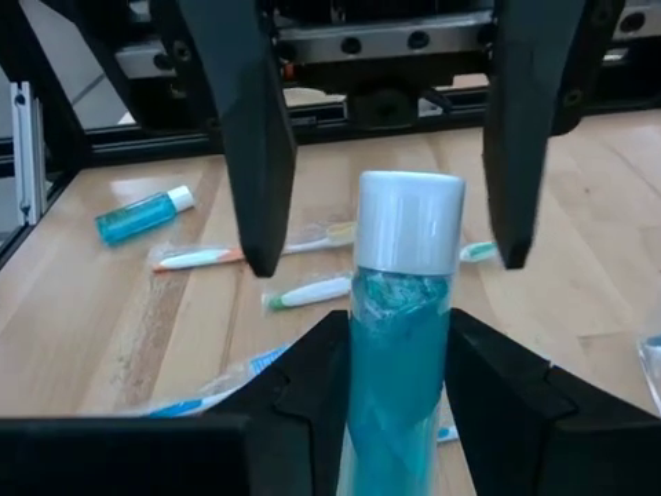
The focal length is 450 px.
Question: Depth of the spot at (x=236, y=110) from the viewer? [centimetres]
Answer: 10.7 centimetres

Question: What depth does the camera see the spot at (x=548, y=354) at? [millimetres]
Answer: 276 millimetres

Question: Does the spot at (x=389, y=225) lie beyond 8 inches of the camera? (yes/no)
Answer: no

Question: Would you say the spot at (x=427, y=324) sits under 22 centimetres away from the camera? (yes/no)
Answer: yes

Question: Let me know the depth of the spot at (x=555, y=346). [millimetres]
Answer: 281 millimetres

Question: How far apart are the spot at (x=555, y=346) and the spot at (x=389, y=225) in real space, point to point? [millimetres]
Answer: 245 millimetres

